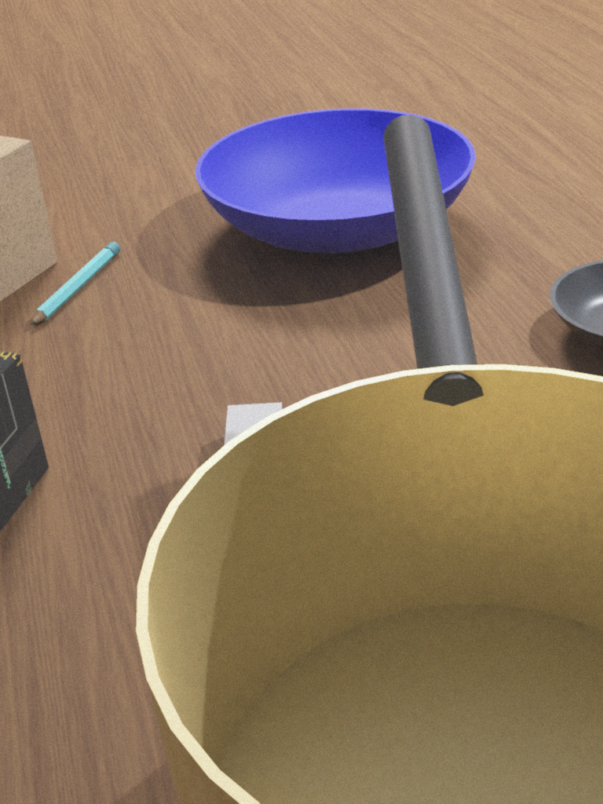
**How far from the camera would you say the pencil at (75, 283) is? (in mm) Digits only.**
685

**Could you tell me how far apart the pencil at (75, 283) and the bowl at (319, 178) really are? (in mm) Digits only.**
203

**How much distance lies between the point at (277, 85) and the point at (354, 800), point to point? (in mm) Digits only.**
741

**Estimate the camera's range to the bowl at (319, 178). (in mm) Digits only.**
786

